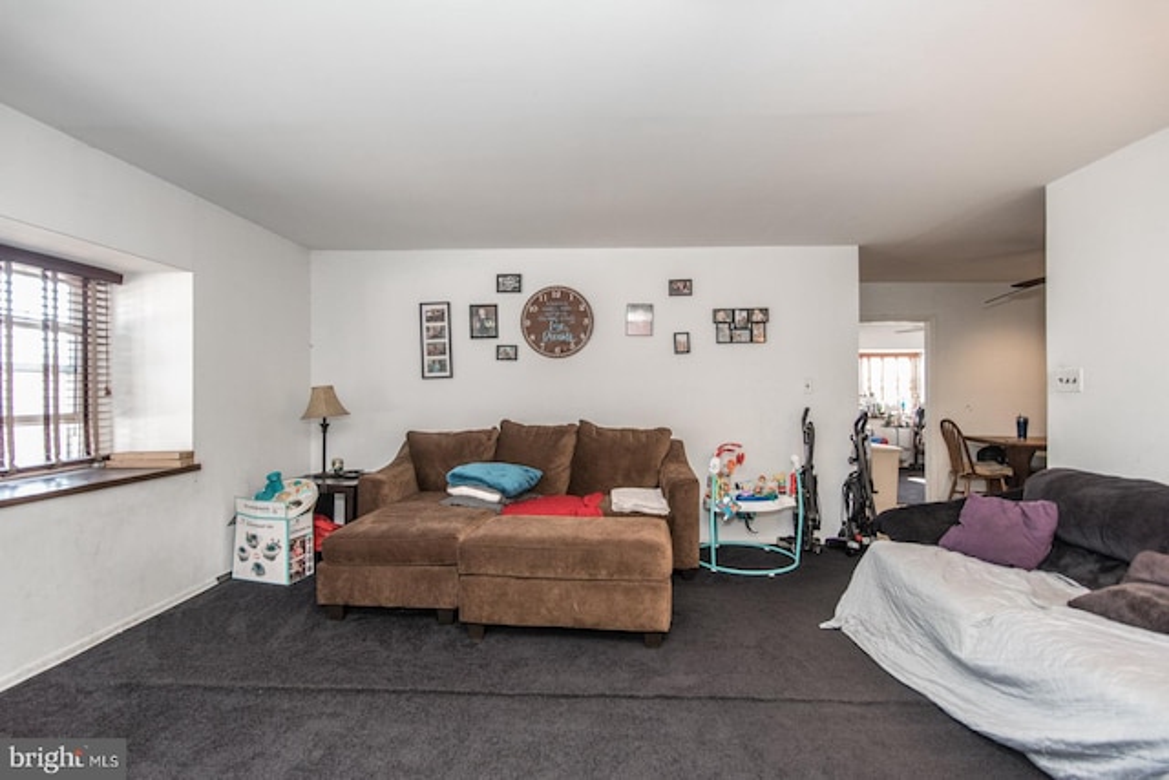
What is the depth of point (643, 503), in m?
2.863
